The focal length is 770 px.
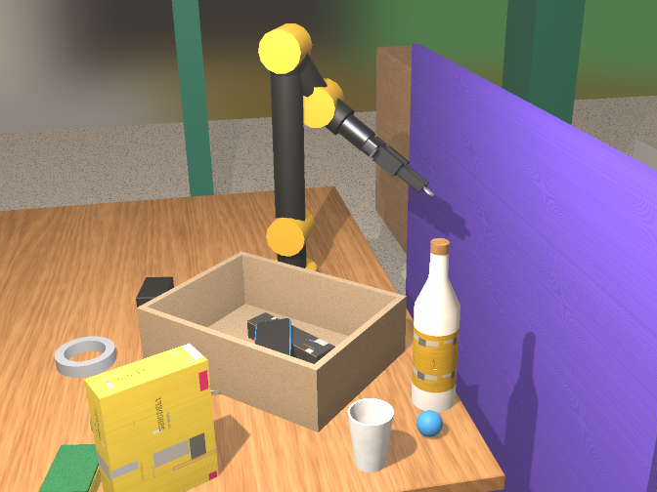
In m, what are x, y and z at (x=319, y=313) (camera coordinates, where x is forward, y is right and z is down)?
(1.568, -0.019, 0.138)

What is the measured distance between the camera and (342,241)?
78.46 inches

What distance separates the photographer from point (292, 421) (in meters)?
1.290

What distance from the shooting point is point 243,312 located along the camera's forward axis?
164.2cm

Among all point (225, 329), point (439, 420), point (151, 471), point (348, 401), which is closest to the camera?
point (151, 471)

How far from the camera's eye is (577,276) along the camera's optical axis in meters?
1.383

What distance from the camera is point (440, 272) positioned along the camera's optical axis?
1.227 meters

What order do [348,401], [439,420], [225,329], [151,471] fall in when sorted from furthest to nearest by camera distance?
[225,329] → [348,401] → [439,420] → [151,471]

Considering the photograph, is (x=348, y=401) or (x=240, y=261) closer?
(x=348, y=401)

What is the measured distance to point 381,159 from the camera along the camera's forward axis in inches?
63.36

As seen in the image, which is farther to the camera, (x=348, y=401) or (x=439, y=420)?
(x=348, y=401)

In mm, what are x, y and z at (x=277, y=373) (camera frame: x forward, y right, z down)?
(1271, -84, 210)

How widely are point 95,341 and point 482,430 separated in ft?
3.295

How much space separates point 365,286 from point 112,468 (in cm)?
60.6

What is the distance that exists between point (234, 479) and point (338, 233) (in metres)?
0.973

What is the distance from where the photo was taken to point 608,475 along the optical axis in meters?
1.334

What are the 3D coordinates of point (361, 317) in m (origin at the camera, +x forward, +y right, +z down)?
(1.509, 0.064, 0.141)

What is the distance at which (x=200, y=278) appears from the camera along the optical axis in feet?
5.042

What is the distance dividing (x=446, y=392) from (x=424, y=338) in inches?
4.43

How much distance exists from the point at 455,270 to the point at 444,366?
819 millimetres

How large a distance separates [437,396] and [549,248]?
399mm

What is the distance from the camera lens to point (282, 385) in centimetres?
127.4
